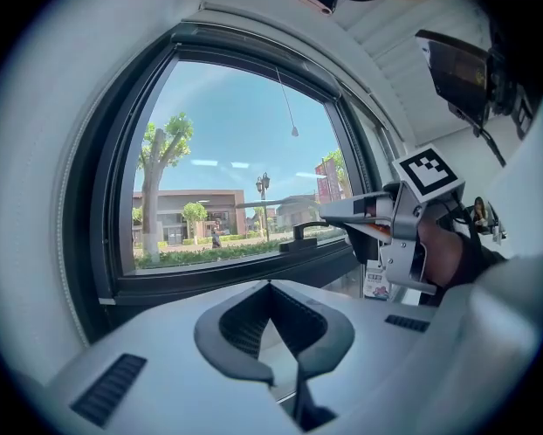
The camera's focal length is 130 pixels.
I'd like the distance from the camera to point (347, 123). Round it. Roughly 53 cm from the viewpoint.
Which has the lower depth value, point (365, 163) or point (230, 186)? It's point (230, 186).
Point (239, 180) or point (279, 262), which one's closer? Point (279, 262), I think.
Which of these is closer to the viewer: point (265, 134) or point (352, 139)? Point (265, 134) is closer to the camera.
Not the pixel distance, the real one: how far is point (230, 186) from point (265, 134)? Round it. roughly 24 cm
